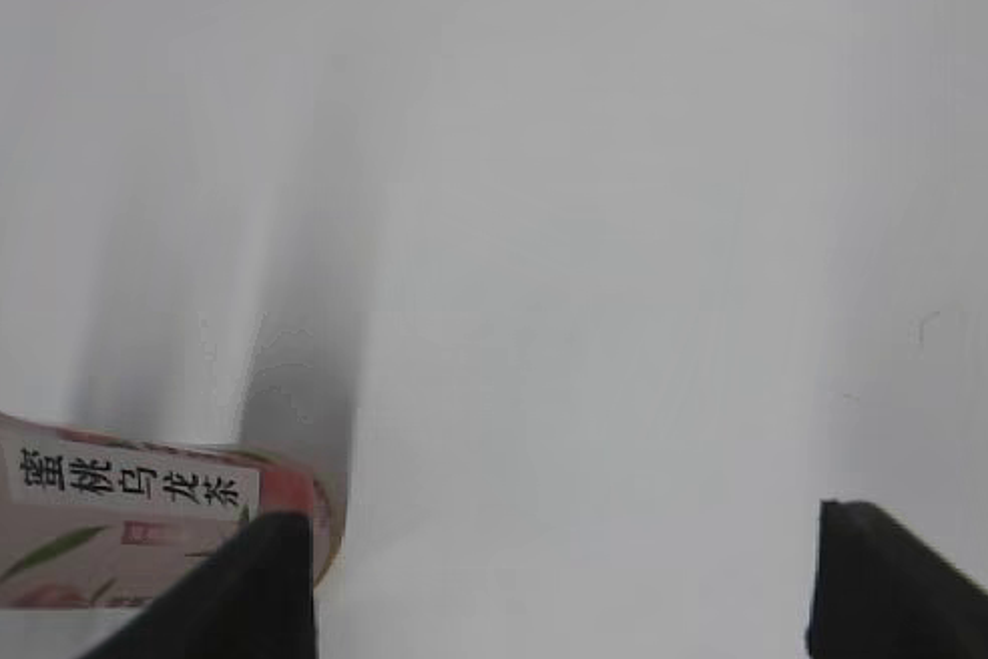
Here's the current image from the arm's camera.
In the left-right direction, how far is the bottle at (51, 517) from the fingers? Give it in m.
Left 0.147 meters
Camera-to-bottle at (51, 517) range? Give it in m.
0.290 meters
